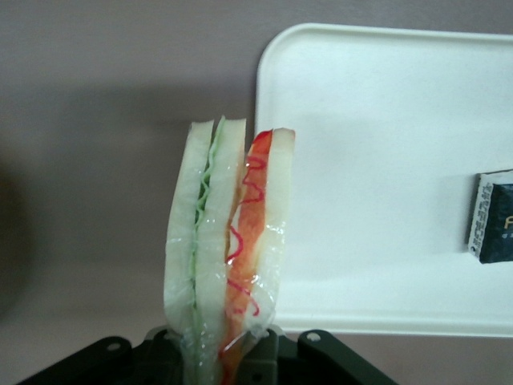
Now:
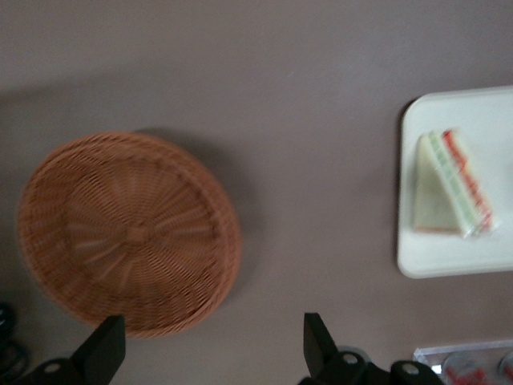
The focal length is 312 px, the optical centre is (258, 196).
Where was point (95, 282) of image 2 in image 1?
out of view
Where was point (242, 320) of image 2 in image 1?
[12, 359]
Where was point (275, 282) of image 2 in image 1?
[58, 312]
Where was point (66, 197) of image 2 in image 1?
out of view
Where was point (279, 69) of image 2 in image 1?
out of view
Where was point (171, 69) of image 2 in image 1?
out of view
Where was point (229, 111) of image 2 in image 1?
out of view
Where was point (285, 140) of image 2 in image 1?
[42, 82]
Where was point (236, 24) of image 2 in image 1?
out of view
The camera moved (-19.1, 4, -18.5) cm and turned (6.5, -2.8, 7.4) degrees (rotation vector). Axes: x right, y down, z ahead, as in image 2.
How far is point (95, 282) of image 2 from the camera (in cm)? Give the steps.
Match in image 1: out of view, so can't triangulate
Depth ≈ 46.7 cm
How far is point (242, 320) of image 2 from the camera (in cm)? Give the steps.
Match in image 1: (12, 359)
Lens distortion: small
Without the rotation = (12, 359) rotated by (-6.5, 2.8, -7.4) degrees = (45, 431)
Parallax in x = 45 - 242 = -197 px
Pixels from centre = 45 - 258 = -213 px
Depth = (focal length · move right - pixels from centre · move ahead) / parallax = (312 · (-19.1) - (-213) · (-18.5)) / (-197) = (-5959.2 - 3940.5) / (-197) = -9899.7 / (-197) = 50.3 cm
